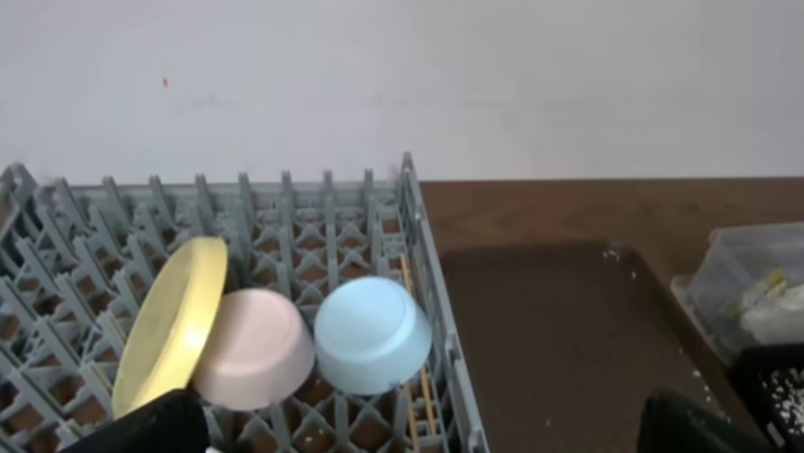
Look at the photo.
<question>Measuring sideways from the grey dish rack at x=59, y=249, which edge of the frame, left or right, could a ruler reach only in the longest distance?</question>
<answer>right</answer>
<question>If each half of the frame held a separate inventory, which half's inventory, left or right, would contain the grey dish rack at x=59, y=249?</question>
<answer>left</answer>
